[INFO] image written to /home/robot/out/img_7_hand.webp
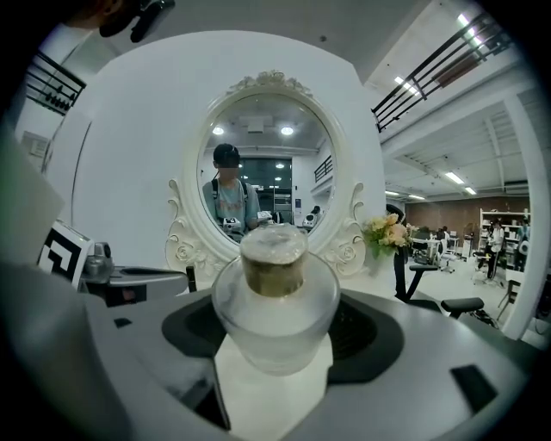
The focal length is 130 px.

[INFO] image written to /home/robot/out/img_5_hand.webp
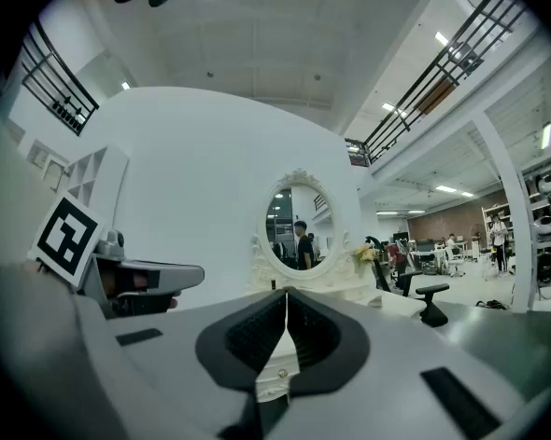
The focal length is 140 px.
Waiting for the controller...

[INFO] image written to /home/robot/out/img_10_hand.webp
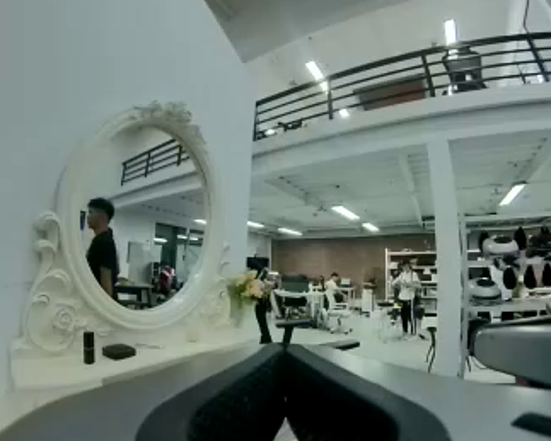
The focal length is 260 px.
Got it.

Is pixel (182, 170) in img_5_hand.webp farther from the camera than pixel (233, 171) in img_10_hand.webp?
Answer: No.
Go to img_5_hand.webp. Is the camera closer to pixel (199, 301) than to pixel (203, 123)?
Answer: Yes.
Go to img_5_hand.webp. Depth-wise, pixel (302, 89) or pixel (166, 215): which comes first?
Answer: Pixel (166, 215).
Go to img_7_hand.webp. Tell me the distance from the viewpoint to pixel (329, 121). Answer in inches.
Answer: 14.1in.
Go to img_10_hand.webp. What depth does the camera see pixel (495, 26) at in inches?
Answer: 116.2in.
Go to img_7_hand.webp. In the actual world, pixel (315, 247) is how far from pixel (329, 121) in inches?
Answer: 16.4in.
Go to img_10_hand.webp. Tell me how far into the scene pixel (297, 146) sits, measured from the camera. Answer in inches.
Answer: 128.0in.
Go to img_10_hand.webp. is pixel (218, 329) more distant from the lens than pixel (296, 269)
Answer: No.
